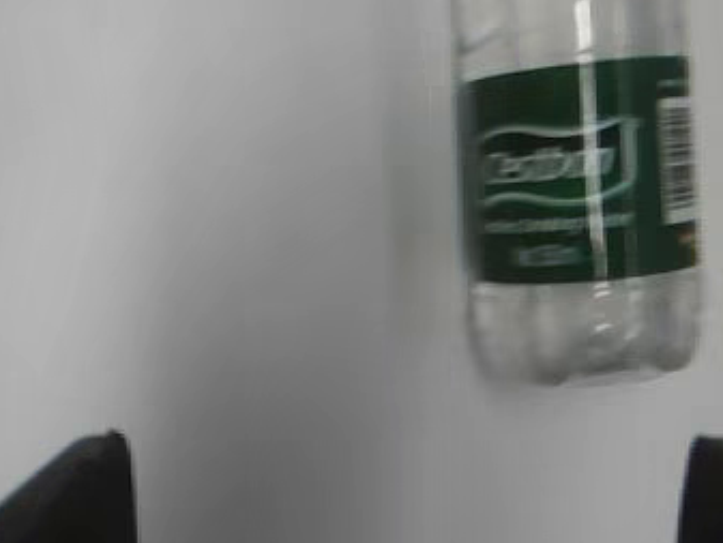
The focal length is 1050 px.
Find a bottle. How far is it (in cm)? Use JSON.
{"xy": [569, 22], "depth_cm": 25.4}
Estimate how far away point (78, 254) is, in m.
0.28
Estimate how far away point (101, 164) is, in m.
0.28
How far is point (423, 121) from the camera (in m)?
0.30
